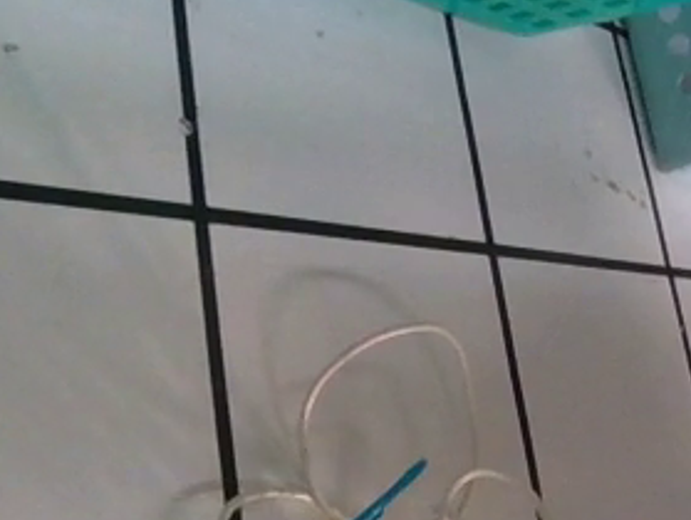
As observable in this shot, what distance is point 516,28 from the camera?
31.5 centimetres

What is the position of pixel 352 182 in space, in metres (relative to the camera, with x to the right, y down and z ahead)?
(0.002, -0.020, 0.259)

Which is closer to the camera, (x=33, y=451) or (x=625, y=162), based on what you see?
(x=33, y=451)

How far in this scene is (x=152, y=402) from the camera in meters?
0.202

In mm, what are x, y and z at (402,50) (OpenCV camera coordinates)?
(17, -62, 289)

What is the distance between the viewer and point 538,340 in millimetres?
290

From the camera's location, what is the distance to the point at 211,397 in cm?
21.1

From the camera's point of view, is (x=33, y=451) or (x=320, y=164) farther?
(x=320, y=164)

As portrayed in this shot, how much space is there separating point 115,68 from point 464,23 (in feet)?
0.434

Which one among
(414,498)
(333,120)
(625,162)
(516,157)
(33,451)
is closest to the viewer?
(33,451)

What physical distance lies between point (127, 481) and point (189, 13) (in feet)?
0.369

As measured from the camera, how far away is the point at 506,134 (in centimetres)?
31.0

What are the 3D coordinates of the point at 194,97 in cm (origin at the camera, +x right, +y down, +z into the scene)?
(-3.5, -3.8, 23.2)

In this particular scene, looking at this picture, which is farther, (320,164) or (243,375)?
(320,164)

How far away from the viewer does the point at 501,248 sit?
0.291 meters

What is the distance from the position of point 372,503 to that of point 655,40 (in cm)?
22.7

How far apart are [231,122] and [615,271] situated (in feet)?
0.507

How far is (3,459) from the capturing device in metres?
0.179

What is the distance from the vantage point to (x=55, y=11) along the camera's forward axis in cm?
21.5

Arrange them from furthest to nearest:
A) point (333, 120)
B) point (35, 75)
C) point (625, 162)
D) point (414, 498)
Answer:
1. point (625, 162)
2. point (333, 120)
3. point (414, 498)
4. point (35, 75)

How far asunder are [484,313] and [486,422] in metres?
0.032

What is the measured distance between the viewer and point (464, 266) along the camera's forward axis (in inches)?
10.92

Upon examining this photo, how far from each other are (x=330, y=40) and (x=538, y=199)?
8.8cm
